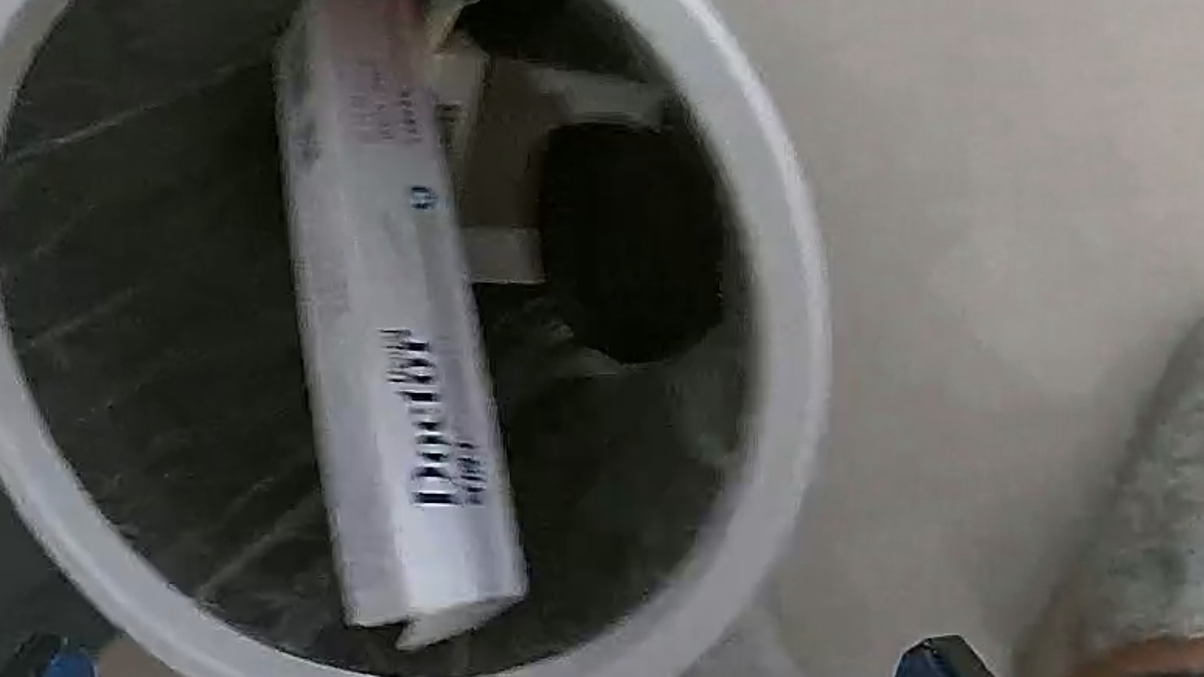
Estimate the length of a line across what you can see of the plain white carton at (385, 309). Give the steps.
Actual size ≈ 5.1 cm
Edges: (302, 325), (470, 294)
Apparent size = √((470 − 302)² + (325 − 294)²) = 171 px
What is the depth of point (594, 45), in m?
0.28
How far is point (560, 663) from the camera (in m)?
0.25
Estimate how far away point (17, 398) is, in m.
0.26
